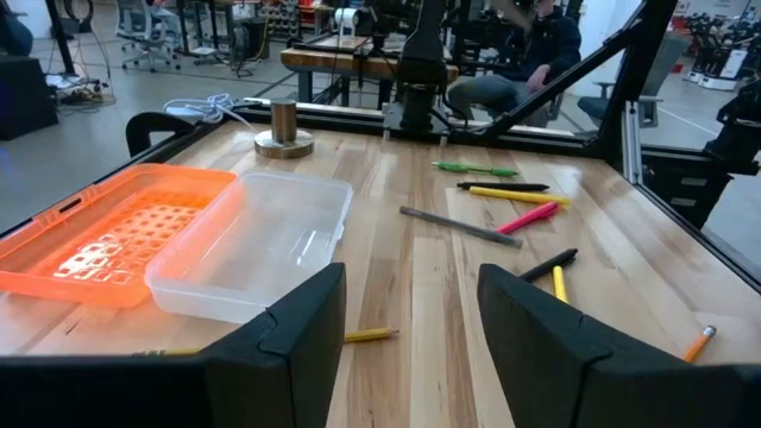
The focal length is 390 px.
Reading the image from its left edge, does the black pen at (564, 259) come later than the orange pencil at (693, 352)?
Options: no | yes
no
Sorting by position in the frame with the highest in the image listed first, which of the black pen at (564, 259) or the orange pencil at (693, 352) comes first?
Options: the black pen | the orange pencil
the black pen
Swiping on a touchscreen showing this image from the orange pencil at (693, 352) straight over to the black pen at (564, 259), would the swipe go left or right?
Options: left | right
left
